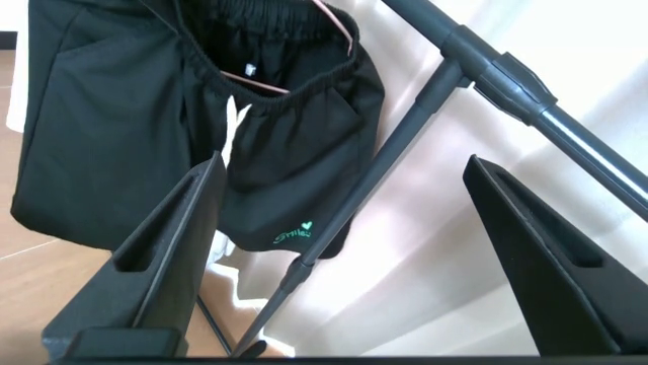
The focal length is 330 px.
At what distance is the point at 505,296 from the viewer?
1.710 feet

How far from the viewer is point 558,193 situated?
1.355ft

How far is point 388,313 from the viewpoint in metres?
0.764

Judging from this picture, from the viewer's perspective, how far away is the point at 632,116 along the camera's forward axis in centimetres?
33.1

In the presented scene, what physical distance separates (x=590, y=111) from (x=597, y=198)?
0.108 m

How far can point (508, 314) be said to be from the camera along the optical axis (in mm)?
532

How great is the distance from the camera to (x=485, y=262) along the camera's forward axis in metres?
0.526

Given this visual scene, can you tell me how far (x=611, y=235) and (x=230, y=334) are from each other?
1.132 m

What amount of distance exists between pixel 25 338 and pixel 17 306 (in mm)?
105

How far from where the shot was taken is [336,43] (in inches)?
20.65

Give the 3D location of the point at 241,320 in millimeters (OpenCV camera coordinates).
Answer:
(-302, 498, 1207)

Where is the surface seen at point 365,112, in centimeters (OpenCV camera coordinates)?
(6.7, -11.8, 51.5)

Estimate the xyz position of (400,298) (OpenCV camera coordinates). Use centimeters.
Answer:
(17.0, 24.4, 71.1)

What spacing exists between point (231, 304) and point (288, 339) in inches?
9.87

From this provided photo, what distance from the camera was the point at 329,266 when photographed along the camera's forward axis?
862mm

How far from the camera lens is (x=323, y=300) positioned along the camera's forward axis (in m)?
0.956

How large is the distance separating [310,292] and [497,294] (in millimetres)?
580
